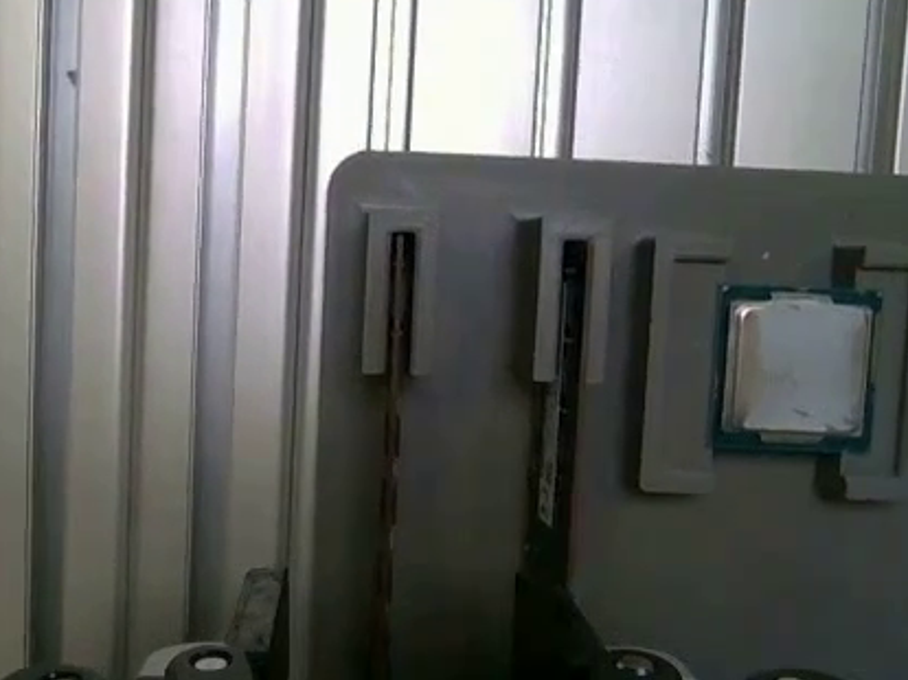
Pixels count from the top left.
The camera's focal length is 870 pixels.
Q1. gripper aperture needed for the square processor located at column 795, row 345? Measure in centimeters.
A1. Looks like 3.4 cm.

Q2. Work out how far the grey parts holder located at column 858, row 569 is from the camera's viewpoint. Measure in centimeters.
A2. It's roughly 20.6 cm from the lens.

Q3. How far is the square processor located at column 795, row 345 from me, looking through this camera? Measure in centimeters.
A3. Around 19.1 cm.

